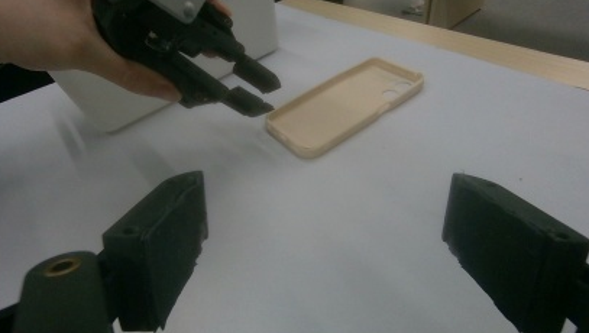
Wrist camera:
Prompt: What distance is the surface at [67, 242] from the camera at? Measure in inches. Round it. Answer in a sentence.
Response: From the viewpoint of this photo, the surface at [67, 242] is 10 inches away.

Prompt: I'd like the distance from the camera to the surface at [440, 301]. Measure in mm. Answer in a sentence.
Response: From where the picture was taken, the surface at [440, 301] is about 189 millimeters away.

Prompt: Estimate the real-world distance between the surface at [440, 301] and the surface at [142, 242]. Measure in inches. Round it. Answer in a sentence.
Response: Taking depth into account, the surface at [440, 301] and the surface at [142, 242] are 7 inches apart.

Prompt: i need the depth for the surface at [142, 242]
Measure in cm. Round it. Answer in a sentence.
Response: Along the camera's viewing axis, the surface at [142, 242] is 6 centimeters out.

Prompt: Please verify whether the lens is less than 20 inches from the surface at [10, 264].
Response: Yes.

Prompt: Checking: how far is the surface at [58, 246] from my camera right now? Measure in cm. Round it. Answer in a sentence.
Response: The z-distance from the camera to the surface at [58, 246] is 26 centimeters.

